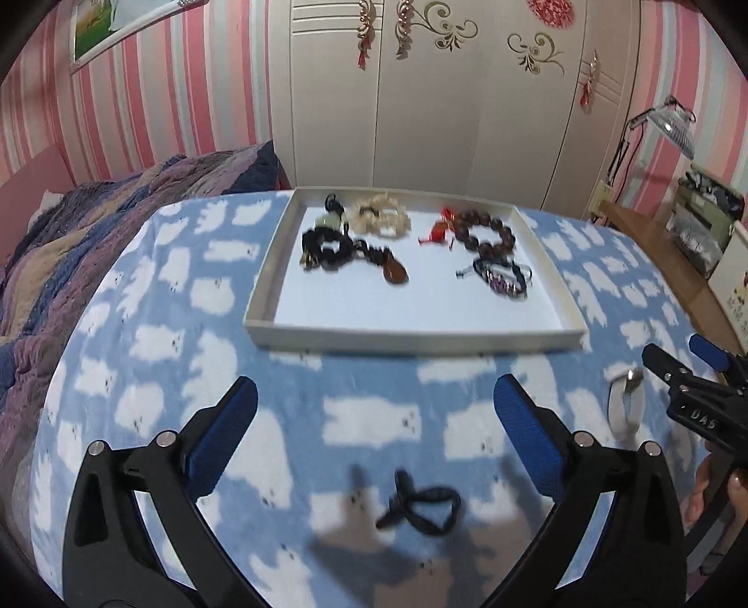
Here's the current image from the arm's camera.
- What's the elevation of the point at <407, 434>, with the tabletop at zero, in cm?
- 0.0 centimeters
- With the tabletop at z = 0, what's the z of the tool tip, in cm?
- 9.7 centimeters
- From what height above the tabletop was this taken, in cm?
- 21.8 centimeters
